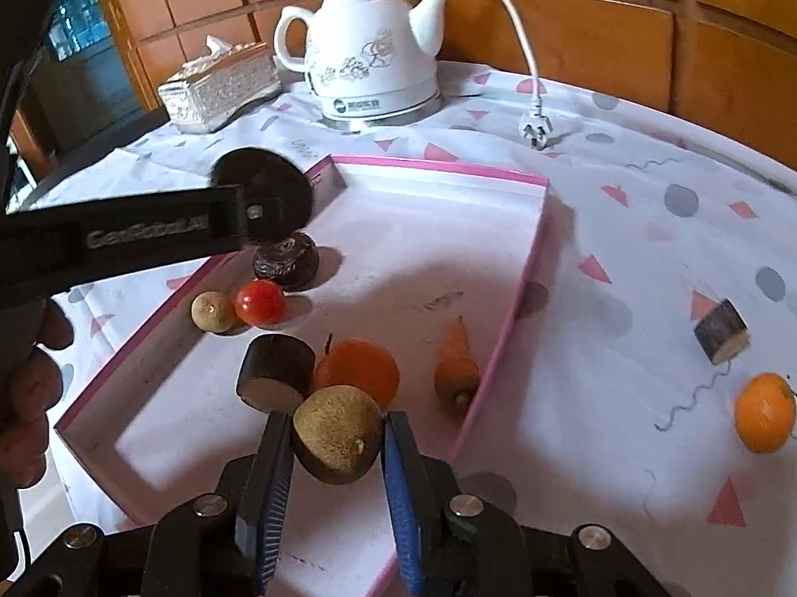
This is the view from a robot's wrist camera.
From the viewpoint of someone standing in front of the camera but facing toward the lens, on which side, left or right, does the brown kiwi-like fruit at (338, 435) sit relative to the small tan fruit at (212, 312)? left
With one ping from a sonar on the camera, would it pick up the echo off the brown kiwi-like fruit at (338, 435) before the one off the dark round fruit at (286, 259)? yes
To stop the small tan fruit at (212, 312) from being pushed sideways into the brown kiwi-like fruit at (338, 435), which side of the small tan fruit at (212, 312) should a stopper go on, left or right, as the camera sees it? right
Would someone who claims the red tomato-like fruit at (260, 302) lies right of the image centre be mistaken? yes
